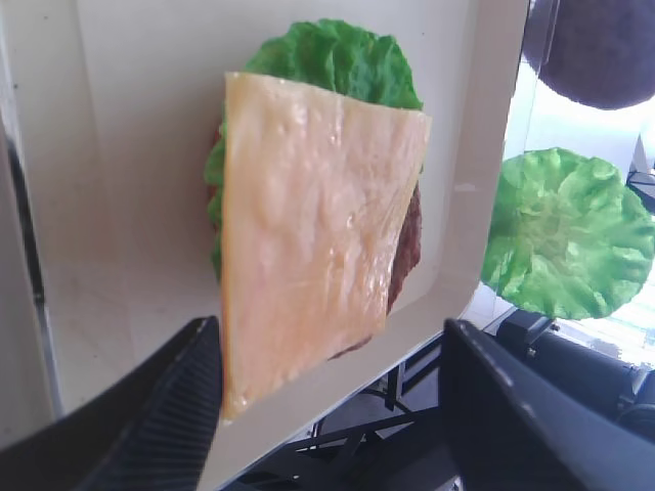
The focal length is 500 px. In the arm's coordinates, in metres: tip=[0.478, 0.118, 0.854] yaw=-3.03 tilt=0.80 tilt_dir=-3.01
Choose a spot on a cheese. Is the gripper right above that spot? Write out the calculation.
Cheese: pixel (323, 164)
Spot straight below the gripper: (276, 309)
Gap right in the image ≈ 0.020 m
Gap up in the image ≈ 0.036 m
Image right, in the arm's axes = (cos(yaw), sin(yaw)) = (cos(-3.03), sin(-3.03)) = (-0.994, -0.111)
Image up, in the arm's axes = (-sin(yaw), cos(yaw)) = (0.111, -0.994)
Move = gap right · image right + gap up · image up = 0.020 · (-0.994, -0.111) + 0.036 · (0.111, -0.994) = (-0.016, -0.038) m
New position = tip + move = (0.478, 0.118) + (-0.016, -0.038) = (0.462, 0.080) m
Length of the move = √((-0.016)² + (-0.038)²) = 0.041 m
Lined up (within 0.02 m)? 0.041 ≥ 0.02, so no
